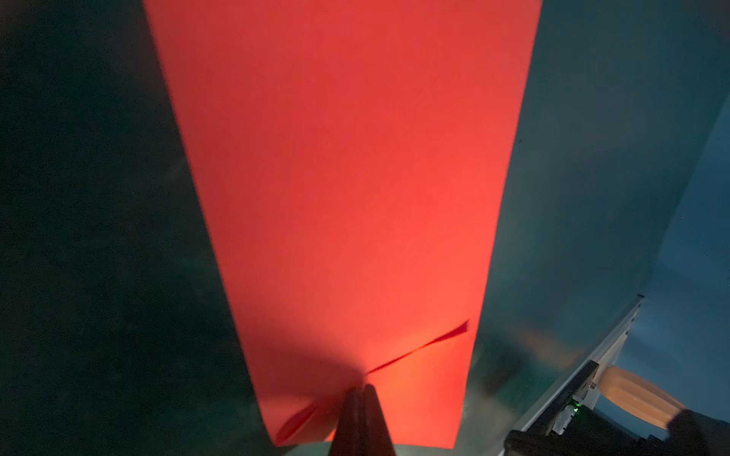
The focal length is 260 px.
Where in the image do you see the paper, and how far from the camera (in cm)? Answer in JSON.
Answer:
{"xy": [347, 198], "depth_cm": 6.4}

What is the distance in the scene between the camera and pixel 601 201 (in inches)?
6.91

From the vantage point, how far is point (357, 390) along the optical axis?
0.088 meters

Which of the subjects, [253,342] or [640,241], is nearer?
[253,342]

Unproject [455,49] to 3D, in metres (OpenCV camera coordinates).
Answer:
(0.023, -0.045, 0.064)

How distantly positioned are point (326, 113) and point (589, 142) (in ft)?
0.501

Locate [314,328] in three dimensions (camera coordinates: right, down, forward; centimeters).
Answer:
(-1.4, 2.3, 7.3)

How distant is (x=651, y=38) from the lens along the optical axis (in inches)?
5.31

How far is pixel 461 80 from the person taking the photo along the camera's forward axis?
0.224 ft

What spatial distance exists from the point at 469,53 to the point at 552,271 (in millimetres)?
155

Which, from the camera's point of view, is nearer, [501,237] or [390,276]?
[390,276]

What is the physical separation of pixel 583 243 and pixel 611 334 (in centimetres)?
33.1

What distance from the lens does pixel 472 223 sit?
97mm

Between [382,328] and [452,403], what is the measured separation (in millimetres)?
91

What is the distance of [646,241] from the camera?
0.311m

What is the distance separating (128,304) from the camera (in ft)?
0.160

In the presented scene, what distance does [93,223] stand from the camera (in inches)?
1.68

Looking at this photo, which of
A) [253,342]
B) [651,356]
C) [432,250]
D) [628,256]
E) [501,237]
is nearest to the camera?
[253,342]
